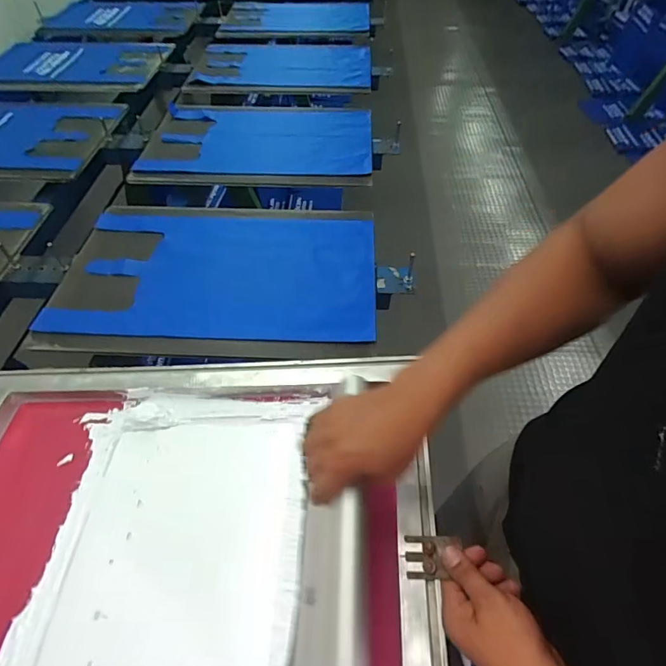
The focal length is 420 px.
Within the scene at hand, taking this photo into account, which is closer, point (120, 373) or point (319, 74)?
point (120, 373)

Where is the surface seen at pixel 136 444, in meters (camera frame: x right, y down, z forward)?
(-0.263, 0.149, 0.558)

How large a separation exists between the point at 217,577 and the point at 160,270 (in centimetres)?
57.7

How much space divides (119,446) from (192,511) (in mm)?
146

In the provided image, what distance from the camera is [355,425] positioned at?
36.1 cm

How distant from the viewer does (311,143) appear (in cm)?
108.8

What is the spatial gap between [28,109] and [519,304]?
58.17 inches

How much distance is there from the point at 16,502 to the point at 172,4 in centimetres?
208.5

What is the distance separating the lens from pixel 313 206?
2301 mm

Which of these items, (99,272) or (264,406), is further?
(99,272)

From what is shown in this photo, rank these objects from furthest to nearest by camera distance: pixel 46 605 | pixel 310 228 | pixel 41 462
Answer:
1. pixel 310 228
2. pixel 41 462
3. pixel 46 605

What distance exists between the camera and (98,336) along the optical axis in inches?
28.21

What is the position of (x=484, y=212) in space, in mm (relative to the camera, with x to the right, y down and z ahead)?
(806, -640, 2223)

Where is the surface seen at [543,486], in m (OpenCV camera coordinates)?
(0.242, 0.176, 0.480)

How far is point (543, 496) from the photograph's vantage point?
0.48 metres

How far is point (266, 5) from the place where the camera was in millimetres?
1757

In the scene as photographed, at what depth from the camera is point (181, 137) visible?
3.615 feet

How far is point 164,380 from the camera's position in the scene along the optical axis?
594 millimetres

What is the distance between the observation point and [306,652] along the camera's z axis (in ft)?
1.19

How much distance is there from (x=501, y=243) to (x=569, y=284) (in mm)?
1779

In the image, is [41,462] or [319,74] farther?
[319,74]

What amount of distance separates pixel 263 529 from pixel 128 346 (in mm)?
409

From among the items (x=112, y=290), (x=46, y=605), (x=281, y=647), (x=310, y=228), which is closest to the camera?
(x=281, y=647)
